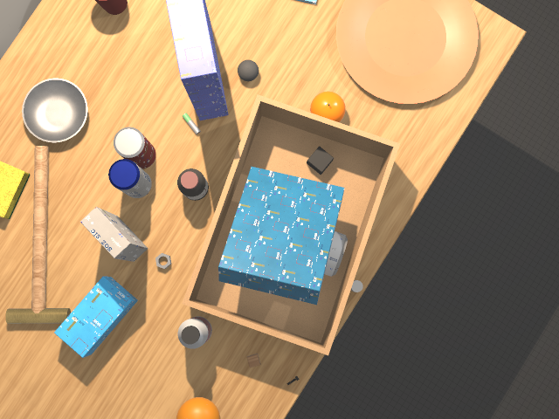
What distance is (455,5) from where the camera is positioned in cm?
145.2

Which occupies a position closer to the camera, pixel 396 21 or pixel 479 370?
pixel 396 21

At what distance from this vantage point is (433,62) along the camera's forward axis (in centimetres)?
145.0

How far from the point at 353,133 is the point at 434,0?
0.342m

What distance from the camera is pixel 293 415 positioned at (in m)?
2.246

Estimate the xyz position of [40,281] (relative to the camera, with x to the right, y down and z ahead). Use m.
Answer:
(-0.431, 0.130, 1.386)

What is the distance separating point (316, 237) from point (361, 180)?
20.5cm

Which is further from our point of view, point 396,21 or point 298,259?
point 396,21

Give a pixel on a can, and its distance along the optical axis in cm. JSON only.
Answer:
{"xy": [129, 178], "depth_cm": 129.5}

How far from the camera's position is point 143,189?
137.3 cm

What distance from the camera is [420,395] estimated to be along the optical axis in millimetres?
2253

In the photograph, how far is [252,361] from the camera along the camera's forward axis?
1378 millimetres

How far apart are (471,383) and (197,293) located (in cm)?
116.8

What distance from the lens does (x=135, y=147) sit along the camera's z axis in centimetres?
130.0

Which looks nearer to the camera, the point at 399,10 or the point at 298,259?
the point at 298,259

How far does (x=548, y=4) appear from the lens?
7.777 feet

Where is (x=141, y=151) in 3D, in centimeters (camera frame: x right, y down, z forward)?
(-23.5, -9.8, 130.3)

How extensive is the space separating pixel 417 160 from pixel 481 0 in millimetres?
1146
